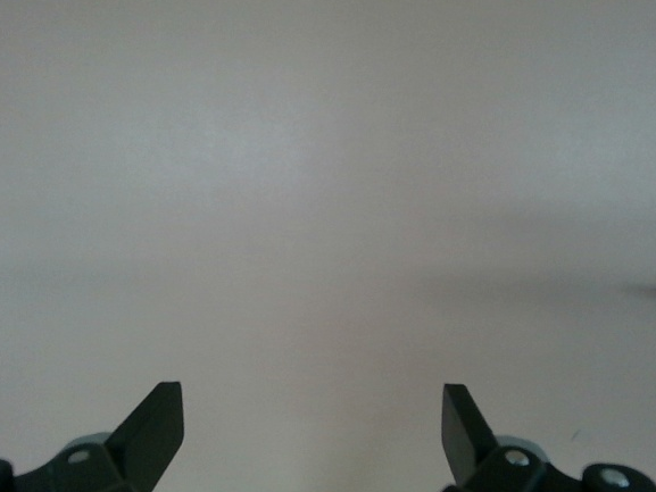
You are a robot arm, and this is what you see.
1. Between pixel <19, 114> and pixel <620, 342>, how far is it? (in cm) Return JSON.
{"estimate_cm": 91.8}
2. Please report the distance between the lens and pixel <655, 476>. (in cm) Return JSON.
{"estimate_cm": 62.3}
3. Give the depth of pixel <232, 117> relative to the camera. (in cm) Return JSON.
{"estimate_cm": 61.3}
